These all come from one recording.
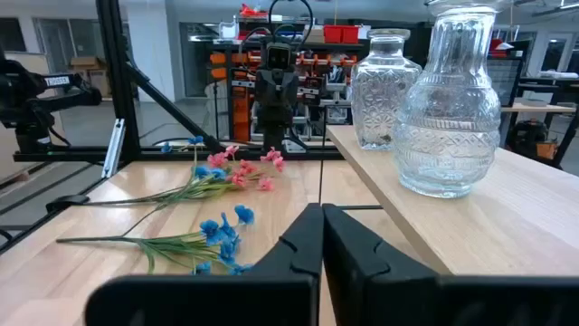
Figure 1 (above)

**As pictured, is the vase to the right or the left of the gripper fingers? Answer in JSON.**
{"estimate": "right"}

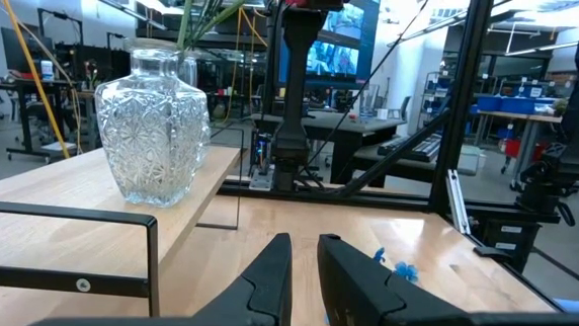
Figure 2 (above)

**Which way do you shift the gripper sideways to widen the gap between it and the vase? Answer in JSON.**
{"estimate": "right"}

